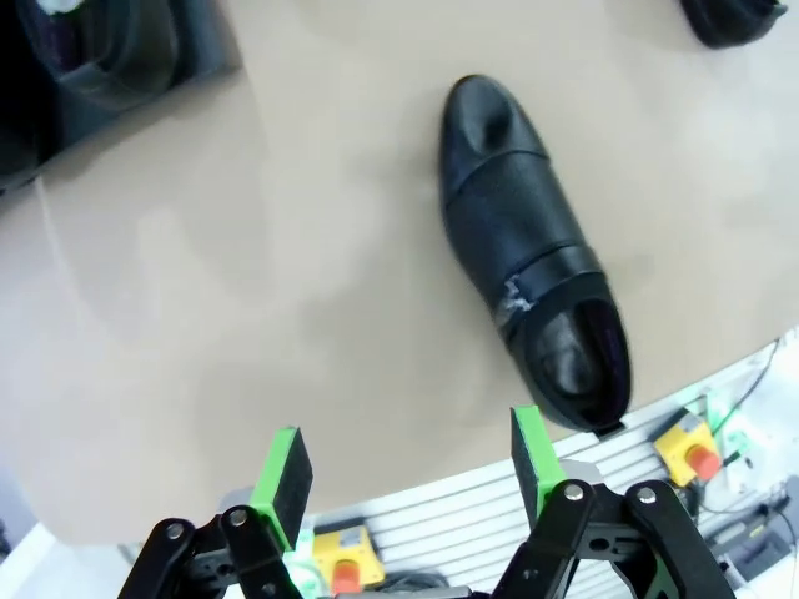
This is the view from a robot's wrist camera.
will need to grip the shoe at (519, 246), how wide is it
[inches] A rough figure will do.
To grasp the shoe at (519, 246), the gripper must open about 3 inches.
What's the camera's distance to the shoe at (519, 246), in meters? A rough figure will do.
From the lens, the shoe at (519, 246) is about 0.29 meters away.
